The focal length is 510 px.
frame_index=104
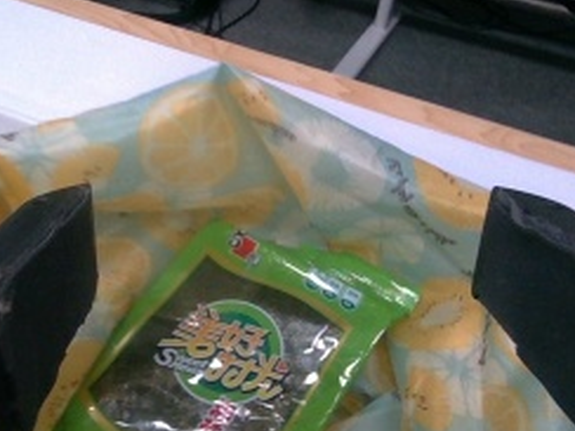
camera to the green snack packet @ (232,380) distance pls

22.6 centimetres

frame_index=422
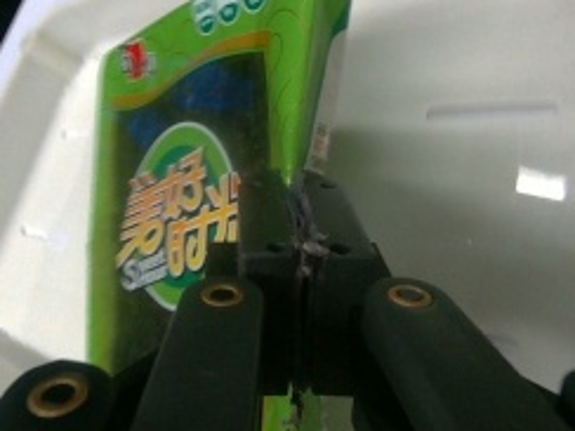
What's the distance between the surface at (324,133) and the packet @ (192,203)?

4.6 centimetres

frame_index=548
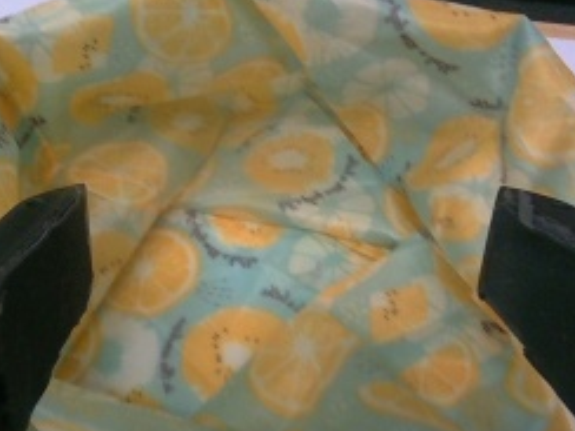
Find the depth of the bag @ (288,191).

26.0 centimetres

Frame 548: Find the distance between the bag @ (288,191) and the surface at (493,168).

9.4 centimetres

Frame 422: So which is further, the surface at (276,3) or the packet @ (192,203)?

the packet @ (192,203)

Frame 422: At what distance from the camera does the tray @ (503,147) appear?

14.7 centimetres

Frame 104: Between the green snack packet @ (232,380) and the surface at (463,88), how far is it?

159.1 centimetres

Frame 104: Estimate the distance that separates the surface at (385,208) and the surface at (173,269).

10.9 centimetres

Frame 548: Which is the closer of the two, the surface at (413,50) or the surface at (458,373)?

the surface at (458,373)

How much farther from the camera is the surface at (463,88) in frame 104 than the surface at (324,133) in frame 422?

152.9 centimetres

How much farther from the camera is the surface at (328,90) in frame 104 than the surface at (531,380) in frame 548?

27.8 centimetres

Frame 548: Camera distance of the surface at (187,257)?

24.9 centimetres

